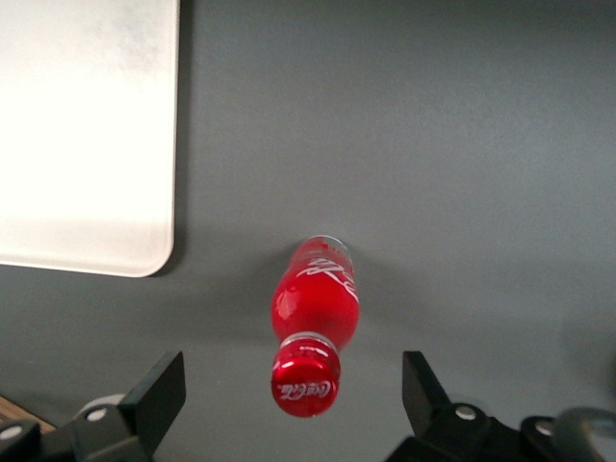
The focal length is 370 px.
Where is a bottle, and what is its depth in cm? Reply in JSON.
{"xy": [306, 377], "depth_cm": 14.2}
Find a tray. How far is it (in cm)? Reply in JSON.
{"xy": [87, 126], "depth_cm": 31.2}
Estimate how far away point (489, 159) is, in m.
0.304
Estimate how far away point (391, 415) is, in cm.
34.6
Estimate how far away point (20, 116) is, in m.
0.312
